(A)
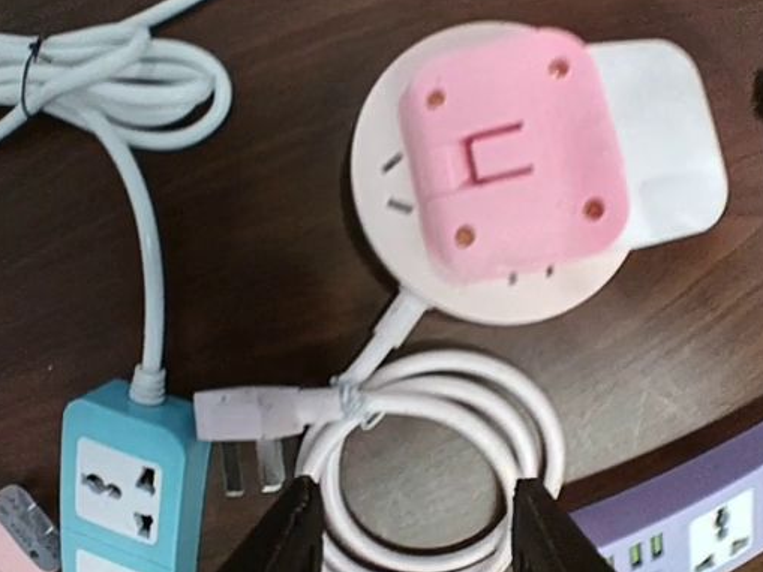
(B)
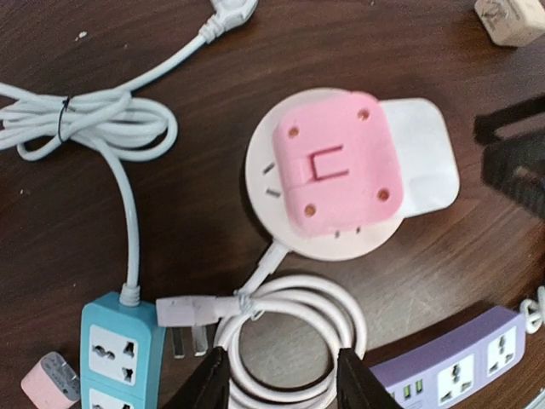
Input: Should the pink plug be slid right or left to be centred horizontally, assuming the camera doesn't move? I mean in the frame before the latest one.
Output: Right.
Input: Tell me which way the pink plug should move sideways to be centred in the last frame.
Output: Right.
